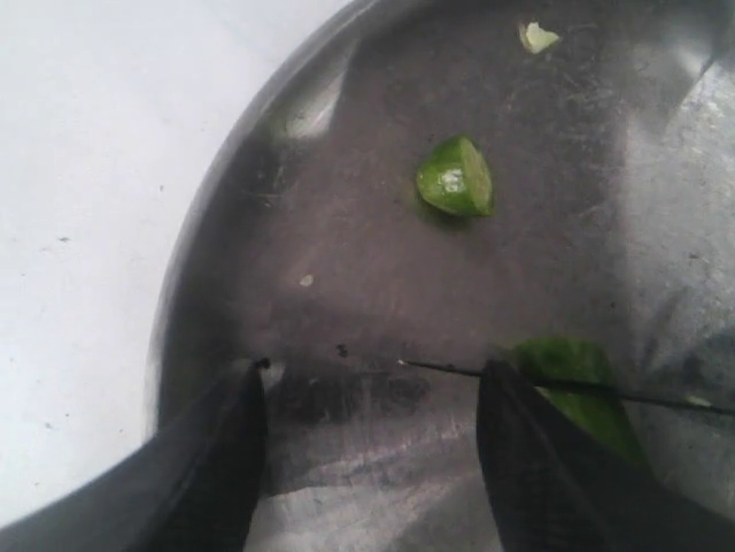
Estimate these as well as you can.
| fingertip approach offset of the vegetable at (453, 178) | 4.5 centimeters |
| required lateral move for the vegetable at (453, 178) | right |
